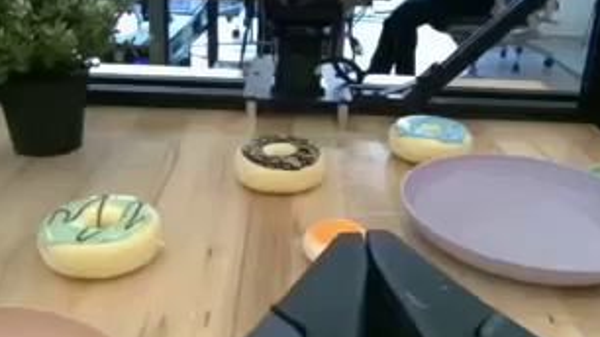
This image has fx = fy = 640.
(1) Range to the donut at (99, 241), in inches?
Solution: 16.0 inches
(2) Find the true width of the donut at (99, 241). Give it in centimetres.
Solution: 7.8 centimetres
